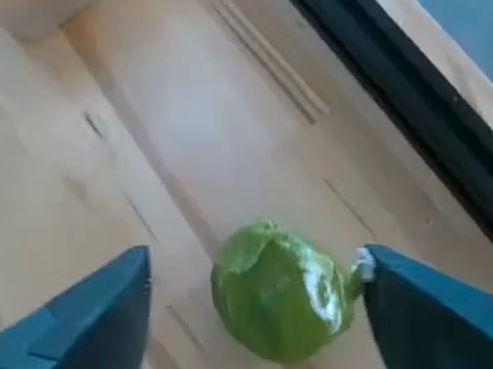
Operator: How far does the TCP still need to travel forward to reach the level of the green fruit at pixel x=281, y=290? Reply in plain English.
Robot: The green fruit at pixel x=281, y=290 is 3.1 cm ahead.
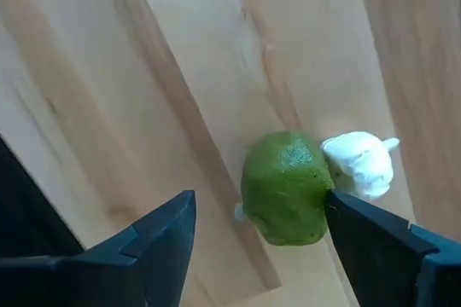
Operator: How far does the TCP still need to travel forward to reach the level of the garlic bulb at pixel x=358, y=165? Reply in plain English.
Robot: The garlic bulb at pixel x=358, y=165 is 1.4 cm ahead.
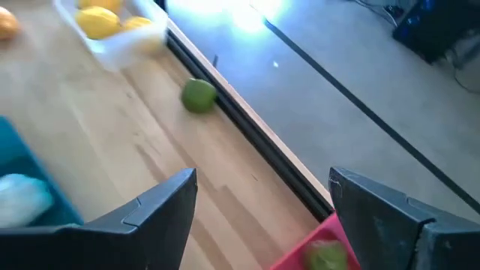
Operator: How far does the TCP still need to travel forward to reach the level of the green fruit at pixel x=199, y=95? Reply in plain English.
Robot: The green fruit at pixel x=199, y=95 is 25.6 cm ahead.
